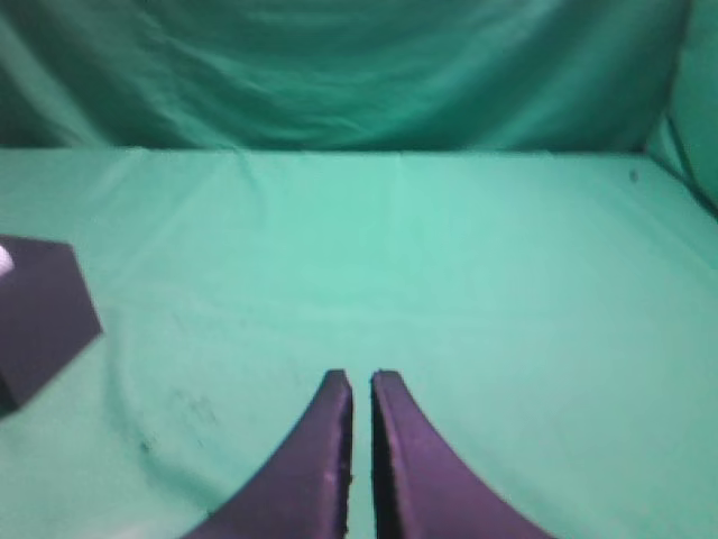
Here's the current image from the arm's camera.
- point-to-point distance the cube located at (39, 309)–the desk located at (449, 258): 30.2 cm
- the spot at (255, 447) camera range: 30.4 cm
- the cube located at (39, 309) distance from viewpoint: 34.1 cm
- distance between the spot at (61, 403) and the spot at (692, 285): 44.6 cm
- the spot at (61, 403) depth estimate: 34.2 cm
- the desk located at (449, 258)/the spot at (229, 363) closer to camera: the spot at (229, 363)
